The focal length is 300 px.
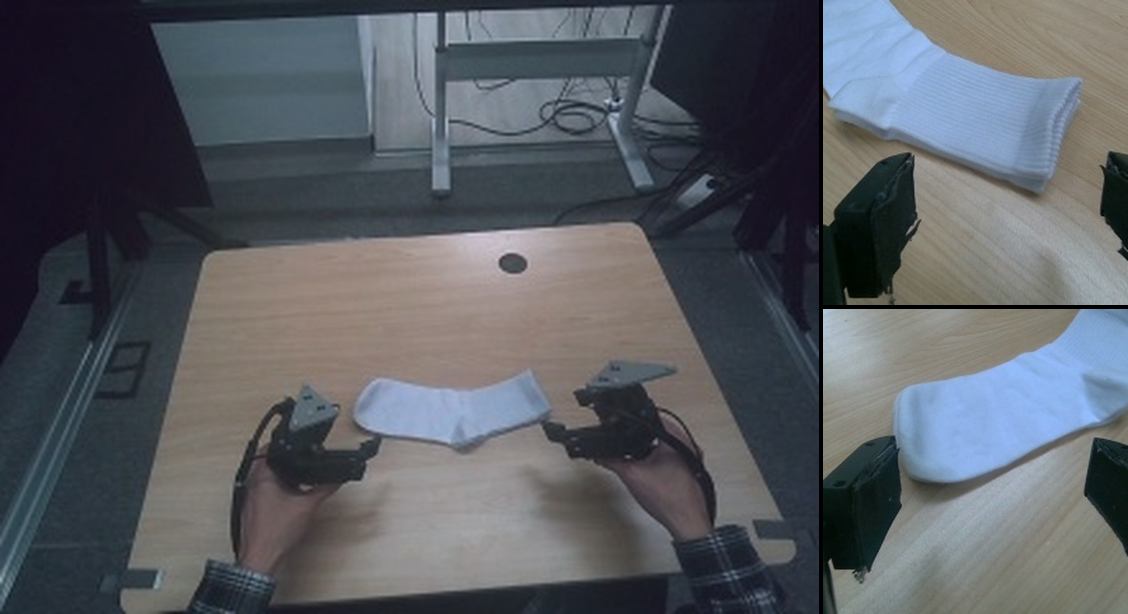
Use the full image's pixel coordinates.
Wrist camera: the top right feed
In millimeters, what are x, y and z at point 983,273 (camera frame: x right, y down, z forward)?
(4, 61, 152)

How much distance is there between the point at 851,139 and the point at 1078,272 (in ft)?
0.52

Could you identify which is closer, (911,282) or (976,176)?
(911,282)

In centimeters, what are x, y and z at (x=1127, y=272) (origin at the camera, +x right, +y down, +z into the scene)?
(7.5, 6.0, 14.7)

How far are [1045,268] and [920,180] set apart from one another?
8.5 cm

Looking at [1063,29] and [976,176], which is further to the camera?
[1063,29]

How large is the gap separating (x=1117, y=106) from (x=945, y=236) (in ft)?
0.45

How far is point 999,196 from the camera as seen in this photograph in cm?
17.1

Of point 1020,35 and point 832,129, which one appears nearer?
point 832,129

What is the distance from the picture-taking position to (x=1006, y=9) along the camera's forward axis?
10.00 inches

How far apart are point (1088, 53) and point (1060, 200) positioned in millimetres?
120

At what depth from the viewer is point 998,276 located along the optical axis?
150 mm

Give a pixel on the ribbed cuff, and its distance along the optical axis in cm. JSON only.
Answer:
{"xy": [1023, 136], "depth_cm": 17.3}

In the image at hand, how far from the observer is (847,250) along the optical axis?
0.07m

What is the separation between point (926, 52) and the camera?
0.22m

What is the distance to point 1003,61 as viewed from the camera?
224mm

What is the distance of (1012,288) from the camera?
0.15 meters

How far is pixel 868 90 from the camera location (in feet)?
0.61
